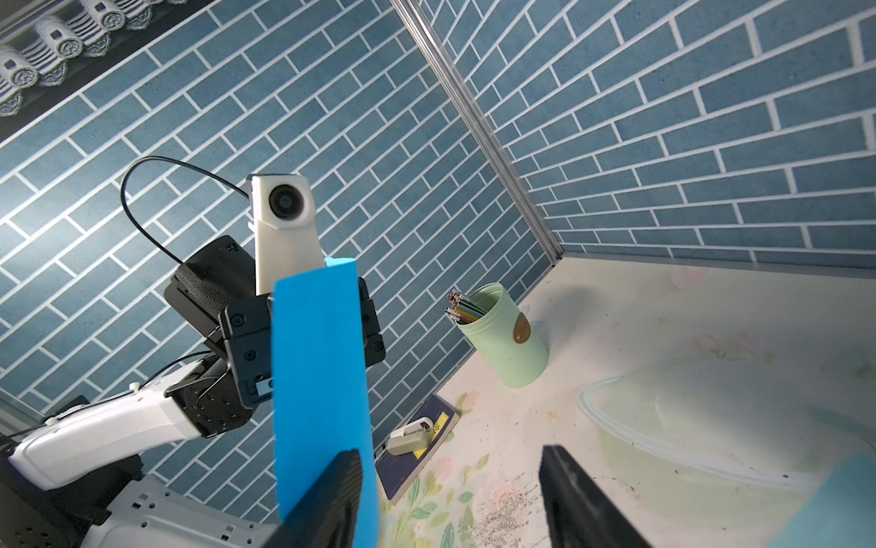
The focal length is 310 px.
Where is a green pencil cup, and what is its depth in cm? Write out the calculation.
Pixel: (503, 337)
Endpoints: (482, 354), (526, 317)
Apparent size = √((526 - 482)² + (354 - 317)²) = 57 px
Actual size ≈ 9.7 cm
Depth = focal length · actual size / apparent size = 310 · 9.7 / 57 = 52.8 cm
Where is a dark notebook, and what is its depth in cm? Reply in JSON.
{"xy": [399, 469], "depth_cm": 59.4}
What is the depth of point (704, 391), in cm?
37.1
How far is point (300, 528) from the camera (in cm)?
6.6
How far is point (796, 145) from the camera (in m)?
0.35
